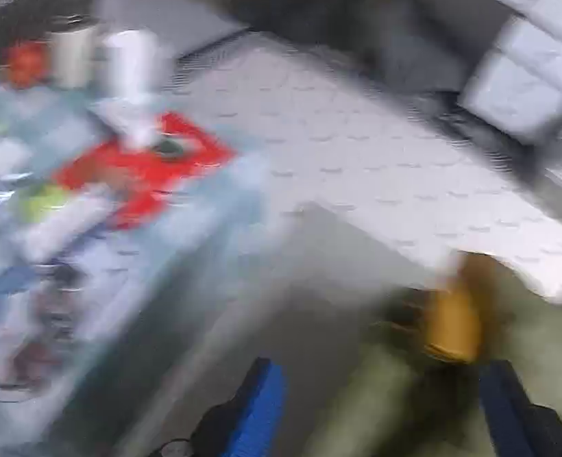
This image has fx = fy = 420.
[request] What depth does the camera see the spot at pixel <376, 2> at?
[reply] Estimated at 1.485 m.
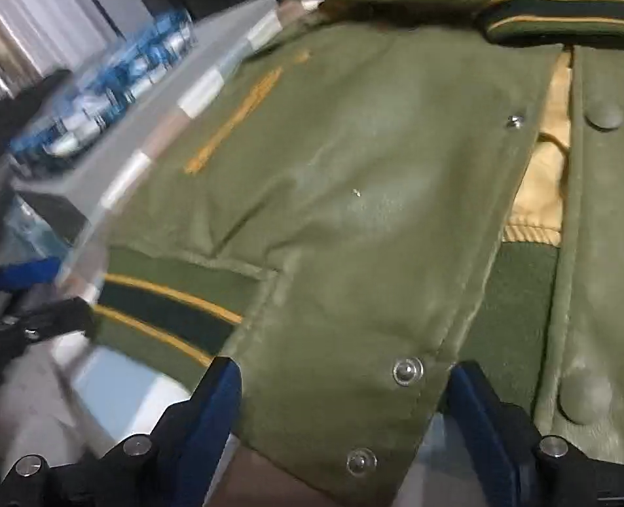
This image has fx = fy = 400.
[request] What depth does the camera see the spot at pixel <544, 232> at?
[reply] Estimated at 0.119 m.
